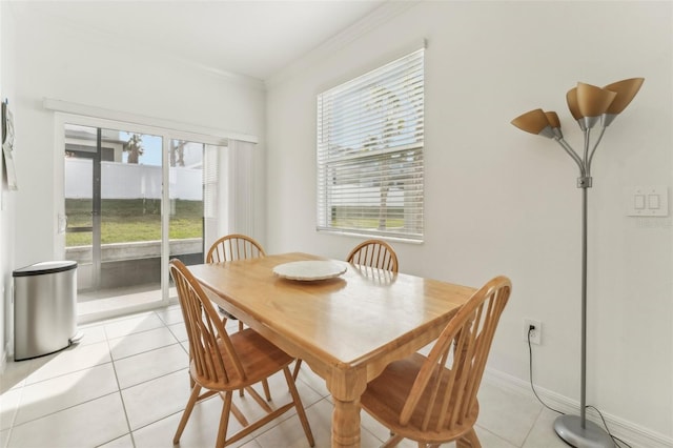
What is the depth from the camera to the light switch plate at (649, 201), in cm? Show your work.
Edges: (625, 201), (668, 201)
Physical span across the line of sight ~ 20.1 cm
Apparent span = 668 - 625 = 43 px
Focal length ~ 300 px
Distance = focal length * physical span / apparent span = 300 * 20.1 / 43 = 140.2 cm
